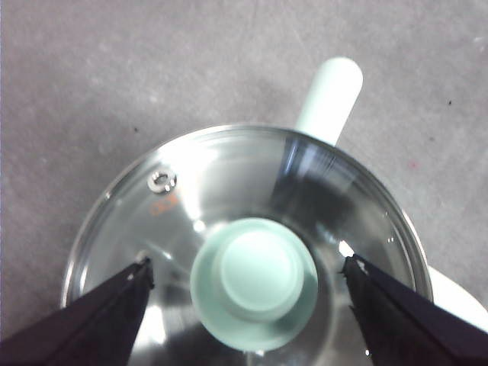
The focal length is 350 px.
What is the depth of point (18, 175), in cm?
31.7
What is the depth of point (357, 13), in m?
0.41
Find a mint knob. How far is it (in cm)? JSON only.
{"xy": [258, 271], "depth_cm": 11.3}
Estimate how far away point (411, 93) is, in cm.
37.3
